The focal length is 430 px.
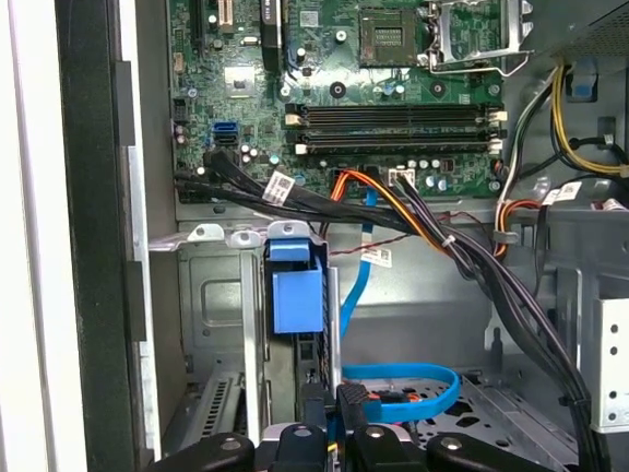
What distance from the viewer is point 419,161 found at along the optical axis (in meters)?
0.324

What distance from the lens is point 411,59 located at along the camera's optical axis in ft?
1.054

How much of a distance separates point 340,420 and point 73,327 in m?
0.106

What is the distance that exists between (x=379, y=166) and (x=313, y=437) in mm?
238

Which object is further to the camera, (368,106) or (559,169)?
(559,169)

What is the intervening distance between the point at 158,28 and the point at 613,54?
1.023 feet

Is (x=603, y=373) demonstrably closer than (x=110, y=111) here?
No

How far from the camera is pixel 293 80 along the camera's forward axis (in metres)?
0.317

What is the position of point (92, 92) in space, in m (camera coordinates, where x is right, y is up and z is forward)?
(-0.082, 0.053, 0.156)

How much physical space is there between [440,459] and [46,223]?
155mm

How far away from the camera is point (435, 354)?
358mm

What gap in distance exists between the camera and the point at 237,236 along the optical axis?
0.590 ft

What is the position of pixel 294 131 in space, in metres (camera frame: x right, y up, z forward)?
(-0.015, 0.076, 0.317)

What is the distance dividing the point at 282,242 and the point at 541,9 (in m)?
0.251

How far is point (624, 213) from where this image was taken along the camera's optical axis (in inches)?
8.39

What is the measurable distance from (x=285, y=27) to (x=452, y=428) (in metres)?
0.272

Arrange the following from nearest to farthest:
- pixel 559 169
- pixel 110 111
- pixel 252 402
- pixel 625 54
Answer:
pixel 110 111 < pixel 252 402 < pixel 625 54 < pixel 559 169

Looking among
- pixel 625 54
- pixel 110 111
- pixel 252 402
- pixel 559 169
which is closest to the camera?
pixel 110 111

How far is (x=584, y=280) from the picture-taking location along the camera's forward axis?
25.1cm

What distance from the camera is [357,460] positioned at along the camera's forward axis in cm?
10.8

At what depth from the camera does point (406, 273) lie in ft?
1.157

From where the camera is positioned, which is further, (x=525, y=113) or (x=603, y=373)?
(x=525, y=113)

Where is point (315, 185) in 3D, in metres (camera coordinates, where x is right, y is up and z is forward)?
(0.000, 0.038, 0.323)
